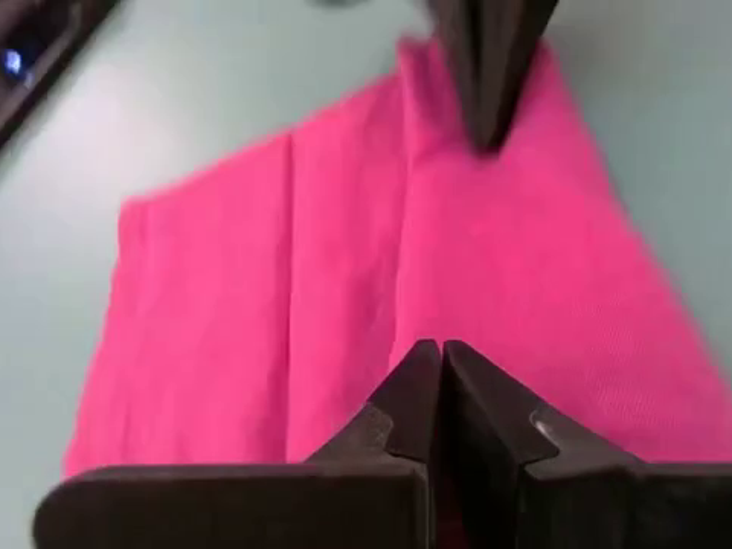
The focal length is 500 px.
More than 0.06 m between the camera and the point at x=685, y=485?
No.
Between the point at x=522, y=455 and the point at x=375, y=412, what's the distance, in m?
About 0.022 m.
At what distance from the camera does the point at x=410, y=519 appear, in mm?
About 36 mm.
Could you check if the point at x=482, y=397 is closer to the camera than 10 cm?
Yes.
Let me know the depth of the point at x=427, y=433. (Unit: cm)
About 6.6 cm.
